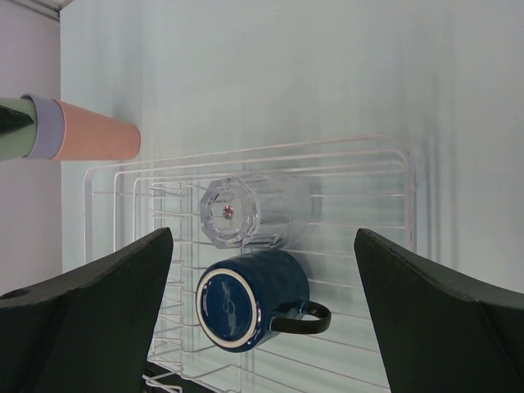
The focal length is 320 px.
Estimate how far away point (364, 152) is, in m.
0.325
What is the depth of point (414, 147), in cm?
29.7
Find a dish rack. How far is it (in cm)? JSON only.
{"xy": [359, 179], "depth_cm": 32.8}
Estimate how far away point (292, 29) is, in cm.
37.2
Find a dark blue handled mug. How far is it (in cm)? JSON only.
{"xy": [251, 295], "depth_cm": 27.1}
